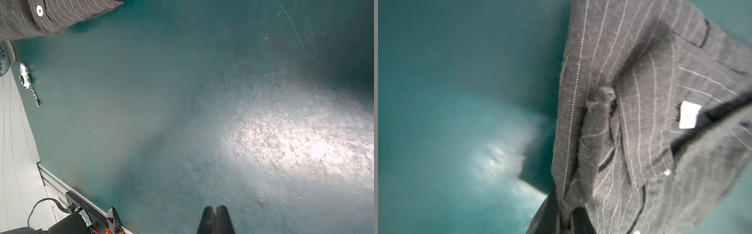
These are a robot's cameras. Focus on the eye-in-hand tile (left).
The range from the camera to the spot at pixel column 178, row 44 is 7.4 inches.
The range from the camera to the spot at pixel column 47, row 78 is 17.5 inches.
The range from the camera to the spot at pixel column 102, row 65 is 11.3 inches.
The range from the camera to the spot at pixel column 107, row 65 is 11.0 inches.
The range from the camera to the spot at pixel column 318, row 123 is 5.1 inches.
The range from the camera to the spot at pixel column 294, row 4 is 4.6 inches.
